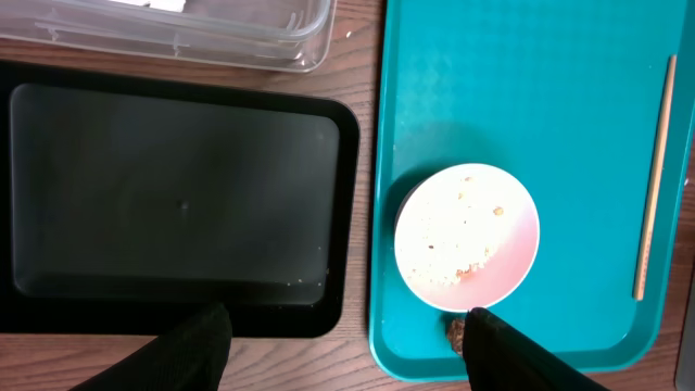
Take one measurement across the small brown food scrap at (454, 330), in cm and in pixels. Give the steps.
True size ≈ 2.8 cm
Endpoints: (453, 350), (456, 319)
Size in pixels = √((456 - 453)² + (350 - 319)²) = 31 px
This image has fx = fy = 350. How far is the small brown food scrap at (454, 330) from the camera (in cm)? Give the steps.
Distance = focal length · true size / size in pixels = 350 · 2.8 / 31 = 31.6 cm
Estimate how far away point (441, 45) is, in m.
0.298
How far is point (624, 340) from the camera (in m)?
0.370
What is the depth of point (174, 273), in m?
0.293
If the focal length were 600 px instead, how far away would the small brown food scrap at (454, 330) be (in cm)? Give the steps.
Distance = focal length · true size / size in pixels = 600 · 2.8 / 31 = 54.2 cm
